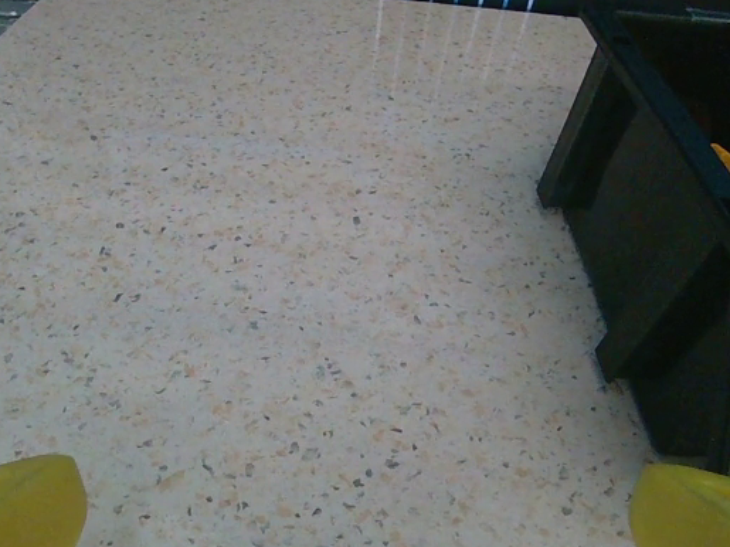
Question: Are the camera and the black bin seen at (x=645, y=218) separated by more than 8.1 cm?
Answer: Yes

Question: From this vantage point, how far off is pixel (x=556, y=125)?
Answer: ~31 cm

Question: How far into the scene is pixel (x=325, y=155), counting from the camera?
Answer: ~27 cm

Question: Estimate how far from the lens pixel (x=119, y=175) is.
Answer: ~25 cm

